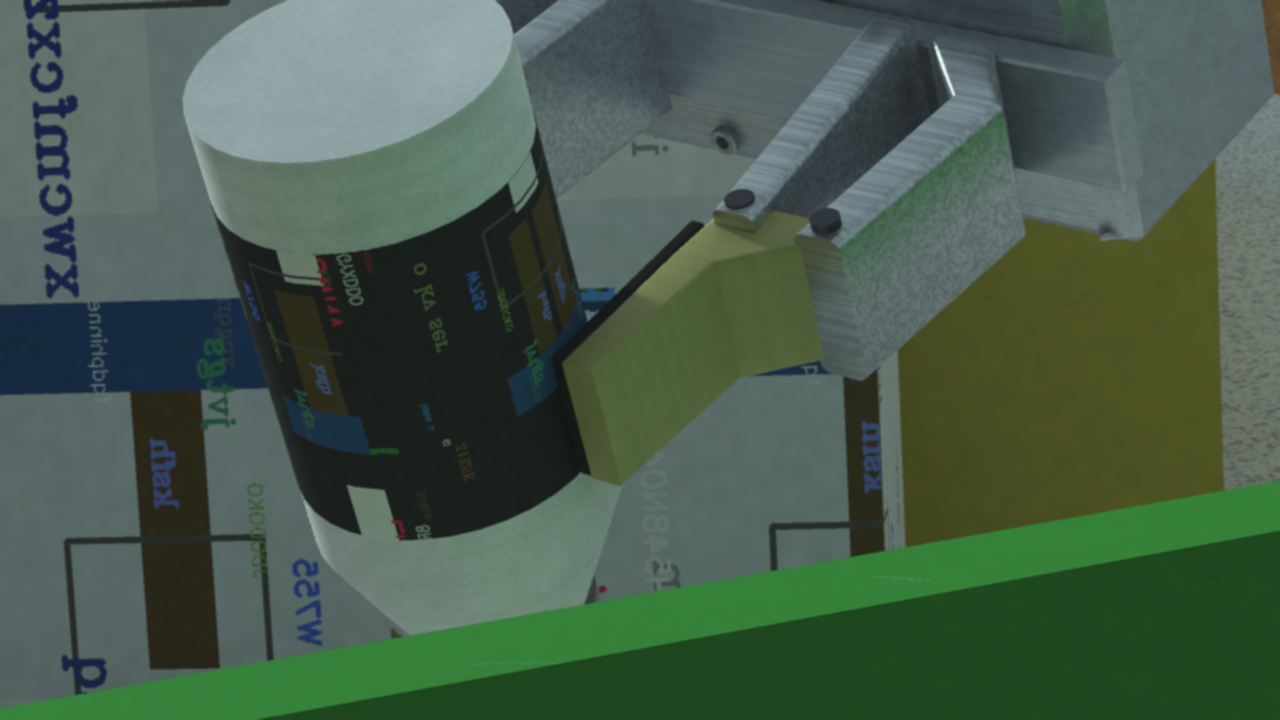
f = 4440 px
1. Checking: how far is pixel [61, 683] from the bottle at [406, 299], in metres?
About 0.320m apart.
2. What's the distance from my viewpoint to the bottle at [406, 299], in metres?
Depth: 0.606m.
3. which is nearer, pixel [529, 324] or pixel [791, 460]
Pixel [529, 324].
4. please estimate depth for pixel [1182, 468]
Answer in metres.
Close to 0.977m.
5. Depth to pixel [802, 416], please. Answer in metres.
That's 0.875m.
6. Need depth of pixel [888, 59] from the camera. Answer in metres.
That's 0.665m.
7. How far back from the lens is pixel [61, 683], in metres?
It's roughly 0.905m from the lens.
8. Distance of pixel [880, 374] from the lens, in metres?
Depth: 0.881m.
